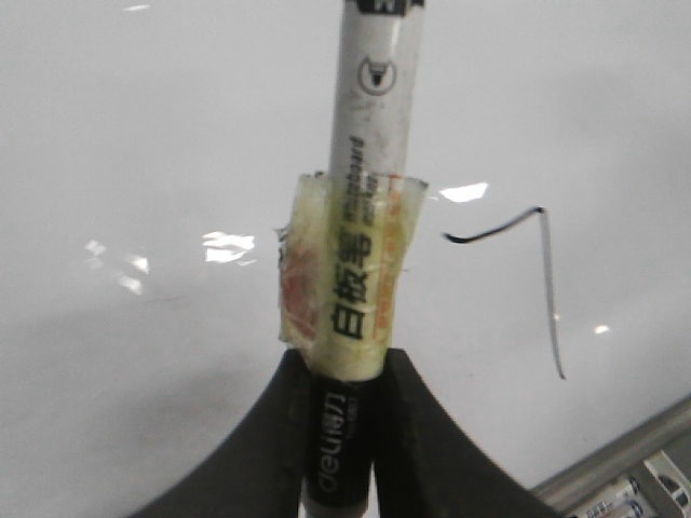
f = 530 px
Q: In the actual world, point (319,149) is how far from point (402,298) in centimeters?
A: 8
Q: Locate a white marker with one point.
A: (367,163)
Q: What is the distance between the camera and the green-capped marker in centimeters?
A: not found
